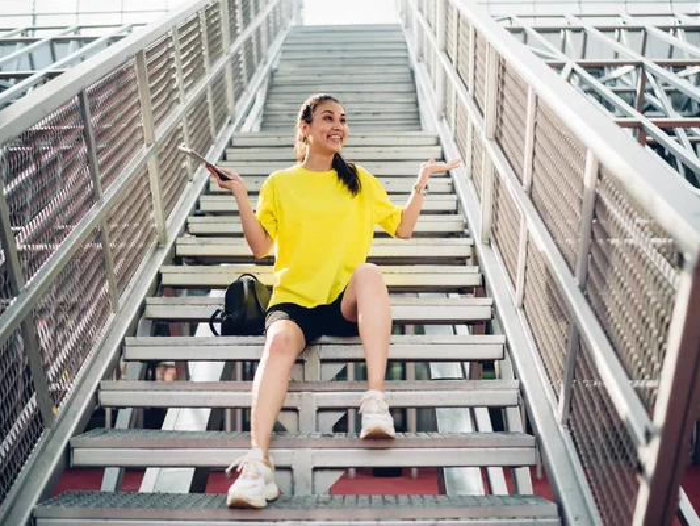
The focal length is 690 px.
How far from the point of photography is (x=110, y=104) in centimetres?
250

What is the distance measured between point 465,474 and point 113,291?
1428 millimetres

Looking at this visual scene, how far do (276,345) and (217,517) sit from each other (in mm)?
527

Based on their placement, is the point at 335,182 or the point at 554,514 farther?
the point at 335,182

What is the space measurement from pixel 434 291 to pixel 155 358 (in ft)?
4.04

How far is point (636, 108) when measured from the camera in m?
5.67

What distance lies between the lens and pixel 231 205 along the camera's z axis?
3705 mm

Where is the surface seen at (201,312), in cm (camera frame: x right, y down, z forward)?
(-60, 20, 277)

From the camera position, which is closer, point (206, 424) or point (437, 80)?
point (206, 424)

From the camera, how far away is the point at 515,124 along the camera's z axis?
2.51 metres

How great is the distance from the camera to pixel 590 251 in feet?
5.52

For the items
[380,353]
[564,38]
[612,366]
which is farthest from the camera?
[564,38]

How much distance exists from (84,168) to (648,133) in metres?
3.74

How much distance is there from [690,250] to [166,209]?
265 centimetres

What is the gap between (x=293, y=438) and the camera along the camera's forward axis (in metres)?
2.02

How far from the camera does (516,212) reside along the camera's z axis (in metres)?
2.52

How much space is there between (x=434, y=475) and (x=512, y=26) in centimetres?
548

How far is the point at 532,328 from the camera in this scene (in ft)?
7.61

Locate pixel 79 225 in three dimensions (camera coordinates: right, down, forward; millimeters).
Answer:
(-867, -120, 2210)

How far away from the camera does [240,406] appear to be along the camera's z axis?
2255mm

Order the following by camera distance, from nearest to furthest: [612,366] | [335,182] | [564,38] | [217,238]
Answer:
[612,366] < [335,182] < [217,238] < [564,38]

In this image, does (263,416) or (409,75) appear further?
(409,75)

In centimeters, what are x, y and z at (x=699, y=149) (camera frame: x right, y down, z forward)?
(300, -98, 594)
